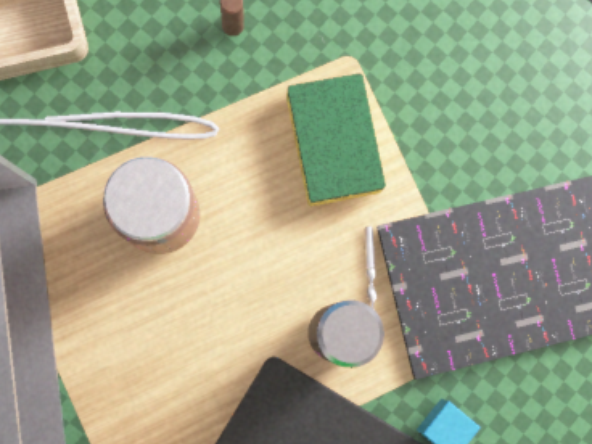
Question: How far is the tray at x=20, y=28 located from point x=522, y=304?
Answer: 52.7 centimeters

Question: Could you check if the tray at x=20, y=28 is closer to the camera than 60 centimeters?
Answer: Nope

Question: need distance the cylinder at x=232, y=13 to the book at x=502, y=275
Answer: 34.1 centimeters

Question: Using depth, how far is point x=472, y=232 from point x=369, y=370?
Answer: 16.0 centimeters

Question: Check: point x=522, y=304 nearer than 160 centimeters to camera?
Answer: Yep

